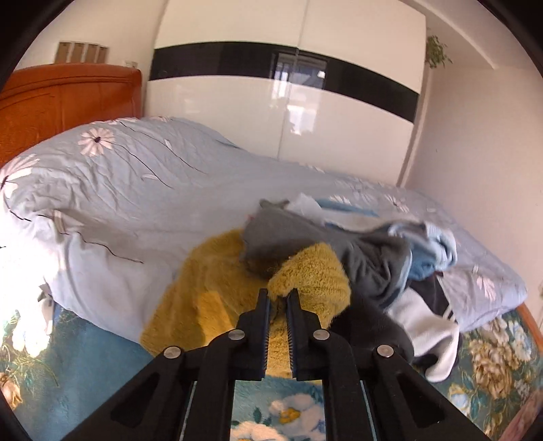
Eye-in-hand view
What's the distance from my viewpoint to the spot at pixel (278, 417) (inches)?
Around 7.7 inches.
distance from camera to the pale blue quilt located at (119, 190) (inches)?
Around 18.0 inches.
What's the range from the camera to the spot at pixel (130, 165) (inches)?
Around 20.5 inches.
